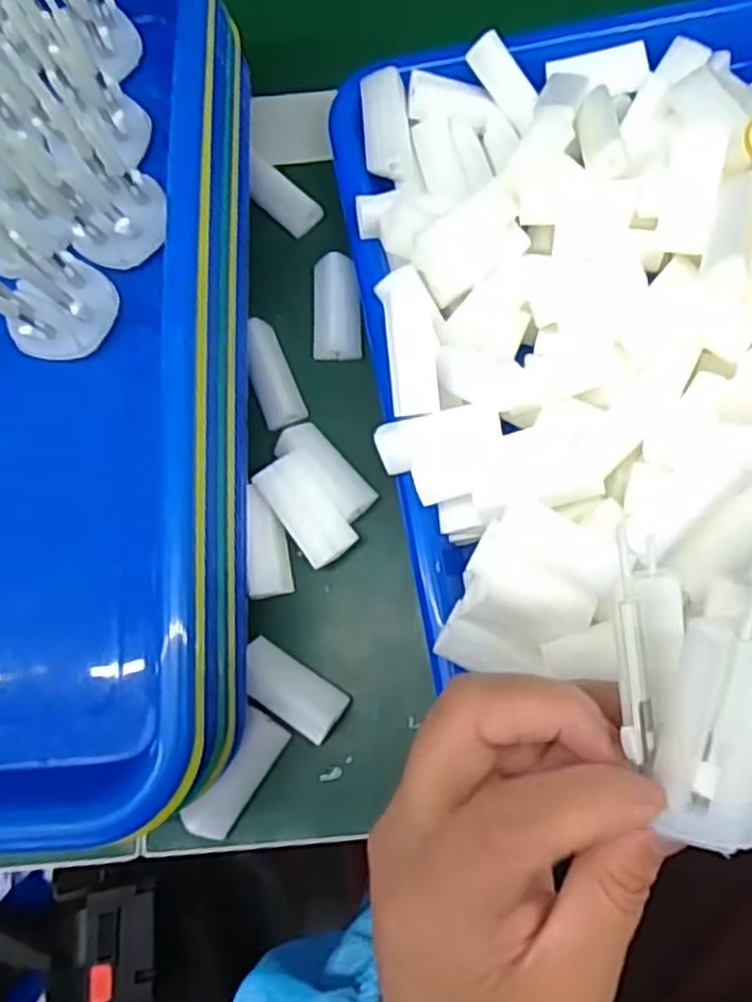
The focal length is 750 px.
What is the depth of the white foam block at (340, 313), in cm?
33.3
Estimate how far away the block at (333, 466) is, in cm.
31.3
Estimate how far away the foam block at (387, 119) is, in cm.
33.0
